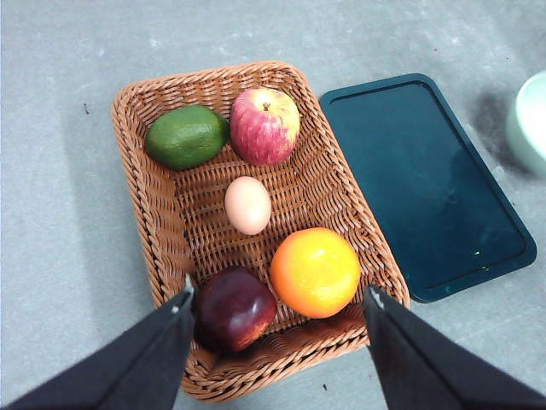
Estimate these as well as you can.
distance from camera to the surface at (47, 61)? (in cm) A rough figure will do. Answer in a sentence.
The surface at (47, 61) lies at roughly 46 cm from the camera.

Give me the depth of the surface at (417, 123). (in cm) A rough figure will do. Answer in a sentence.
The camera sees the surface at (417, 123) at a depth of 48 cm.

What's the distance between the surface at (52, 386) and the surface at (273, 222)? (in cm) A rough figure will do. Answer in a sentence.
The Euclidean distance from the surface at (52, 386) to the surface at (273, 222) measures 32 cm.

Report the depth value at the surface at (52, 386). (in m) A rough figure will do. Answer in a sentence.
Measured from the camera, the surface at (52, 386) is 0.07 m away.

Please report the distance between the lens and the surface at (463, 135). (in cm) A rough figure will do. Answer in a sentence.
The distance from the camera to the surface at (463, 135) is 48 cm.

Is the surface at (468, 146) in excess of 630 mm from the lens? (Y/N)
N

